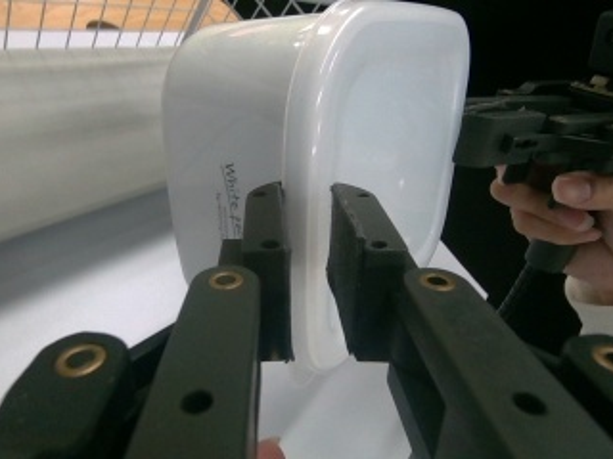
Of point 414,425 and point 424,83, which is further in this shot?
point 424,83

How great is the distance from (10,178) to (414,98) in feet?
0.846

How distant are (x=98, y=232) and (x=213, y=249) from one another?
6.71 inches

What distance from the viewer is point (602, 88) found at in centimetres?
23.9

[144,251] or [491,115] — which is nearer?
[491,115]

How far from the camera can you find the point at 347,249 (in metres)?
0.091

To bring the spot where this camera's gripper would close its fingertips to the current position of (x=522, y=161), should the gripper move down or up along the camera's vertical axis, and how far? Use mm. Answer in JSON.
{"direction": "up", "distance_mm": 27}

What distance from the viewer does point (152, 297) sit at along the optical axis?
0.296 meters

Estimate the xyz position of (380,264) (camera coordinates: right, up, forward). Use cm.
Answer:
(1.4, -0.7, 8.1)

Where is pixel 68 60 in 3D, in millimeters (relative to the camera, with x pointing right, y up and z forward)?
(-208, 148, 348)

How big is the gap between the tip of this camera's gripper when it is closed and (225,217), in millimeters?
60

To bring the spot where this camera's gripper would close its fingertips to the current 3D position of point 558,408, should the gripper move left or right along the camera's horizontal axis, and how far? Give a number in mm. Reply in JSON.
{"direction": "right", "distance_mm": 32}

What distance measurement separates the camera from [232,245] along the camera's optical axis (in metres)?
0.090

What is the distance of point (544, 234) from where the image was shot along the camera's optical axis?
0.265 m

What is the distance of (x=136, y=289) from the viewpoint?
292 mm

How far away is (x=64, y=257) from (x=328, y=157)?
23.6cm

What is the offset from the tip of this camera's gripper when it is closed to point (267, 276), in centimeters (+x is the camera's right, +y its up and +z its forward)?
(-0.5, -1.4, -2.7)

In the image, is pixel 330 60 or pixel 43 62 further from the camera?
pixel 43 62

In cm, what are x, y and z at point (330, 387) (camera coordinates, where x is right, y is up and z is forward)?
(2.0, -13.2, 34.9)

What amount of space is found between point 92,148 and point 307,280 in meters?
0.267

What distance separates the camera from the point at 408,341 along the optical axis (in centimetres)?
7.6

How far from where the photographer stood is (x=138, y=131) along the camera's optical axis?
353 millimetres

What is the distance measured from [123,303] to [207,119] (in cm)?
18.5

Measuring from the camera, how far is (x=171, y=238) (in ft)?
1.093

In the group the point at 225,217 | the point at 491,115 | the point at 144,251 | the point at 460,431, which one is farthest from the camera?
the point at 144,251

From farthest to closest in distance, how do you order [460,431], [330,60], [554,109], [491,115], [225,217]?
1. [554,109]
2. [491,115]
3. [225,217]
4. [330,60]
5. [460,431]

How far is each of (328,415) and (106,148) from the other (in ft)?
0.914
